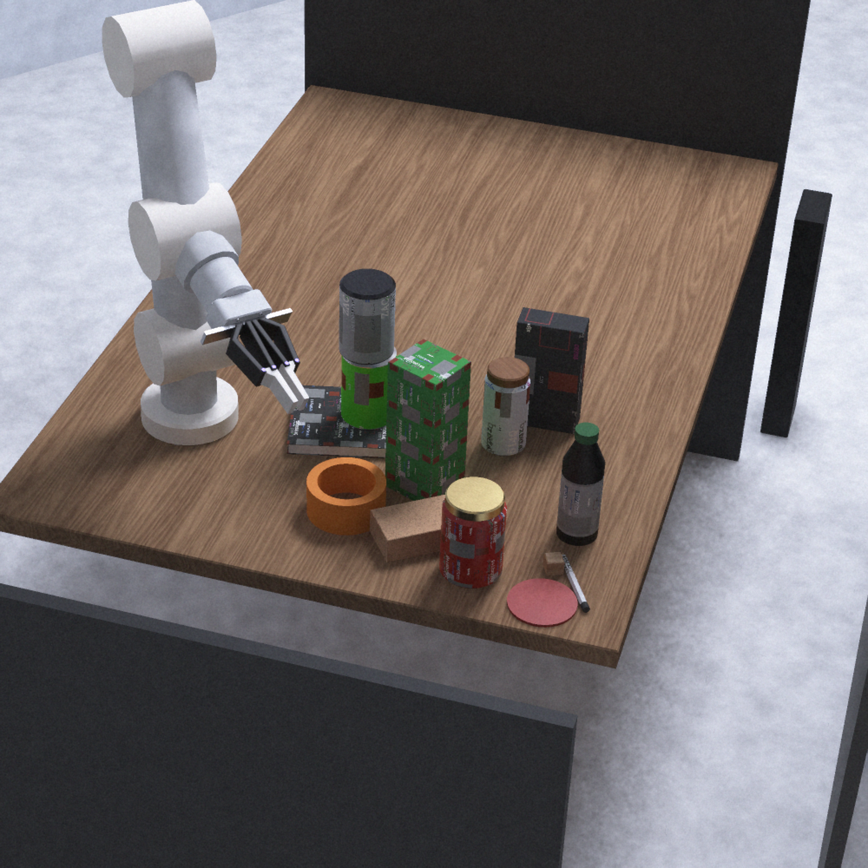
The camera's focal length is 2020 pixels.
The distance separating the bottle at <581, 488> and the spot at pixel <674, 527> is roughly 1.15m.
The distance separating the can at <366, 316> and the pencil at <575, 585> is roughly 0.45m.
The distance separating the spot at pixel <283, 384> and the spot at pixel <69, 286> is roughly 1.93m.
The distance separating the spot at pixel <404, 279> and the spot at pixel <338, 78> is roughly 0.65m.
